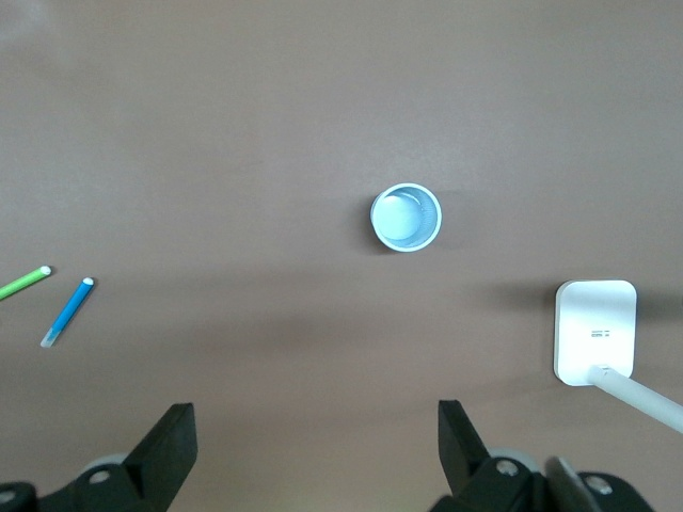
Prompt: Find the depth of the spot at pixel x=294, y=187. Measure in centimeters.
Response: The spot at pixel x=294, y=187 sits about 63.2 cm away.

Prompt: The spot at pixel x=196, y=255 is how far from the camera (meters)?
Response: Around 0.644 m.

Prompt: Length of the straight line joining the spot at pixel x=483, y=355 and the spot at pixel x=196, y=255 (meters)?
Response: Around 0.482 m, point to point.

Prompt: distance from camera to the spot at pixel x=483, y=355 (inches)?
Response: 26.0 in.

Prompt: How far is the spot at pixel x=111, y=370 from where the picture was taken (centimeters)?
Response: Estimated at 66.6 cm.

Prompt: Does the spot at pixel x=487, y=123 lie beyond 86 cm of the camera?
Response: no

